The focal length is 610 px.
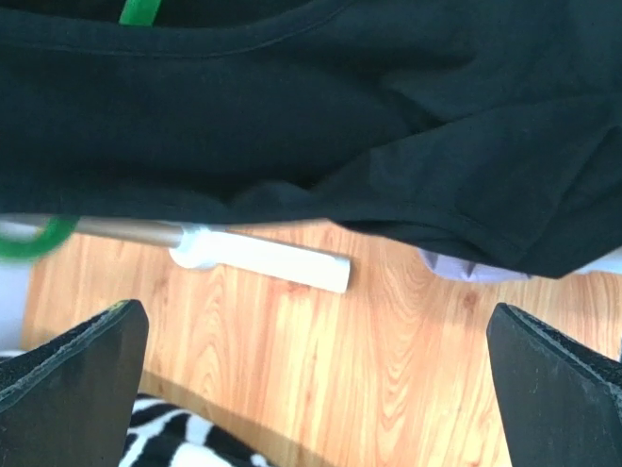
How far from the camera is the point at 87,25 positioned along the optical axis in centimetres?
19.5

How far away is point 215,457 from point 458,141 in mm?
360

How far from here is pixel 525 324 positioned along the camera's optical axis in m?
0.127

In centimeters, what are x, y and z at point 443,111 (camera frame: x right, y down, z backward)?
(6.6, -6.0, -30.4)

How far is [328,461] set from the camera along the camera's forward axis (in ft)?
1.825

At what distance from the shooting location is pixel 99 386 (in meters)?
0.119

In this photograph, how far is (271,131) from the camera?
0.258 metres

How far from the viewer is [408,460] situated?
516 millimetres

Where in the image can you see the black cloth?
(346,82)

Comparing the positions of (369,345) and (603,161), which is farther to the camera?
(369,345)

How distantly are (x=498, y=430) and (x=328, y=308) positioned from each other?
18.1 cm

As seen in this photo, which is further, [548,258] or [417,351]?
[417,351]

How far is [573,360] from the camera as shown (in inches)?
4.07

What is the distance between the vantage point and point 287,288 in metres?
0.592

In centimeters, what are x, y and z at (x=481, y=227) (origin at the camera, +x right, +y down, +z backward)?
(9.0, -0.3, -32.3)

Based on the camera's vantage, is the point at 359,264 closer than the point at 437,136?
No

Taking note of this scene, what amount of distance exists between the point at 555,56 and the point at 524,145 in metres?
0.047

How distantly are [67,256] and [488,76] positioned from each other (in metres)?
0.626
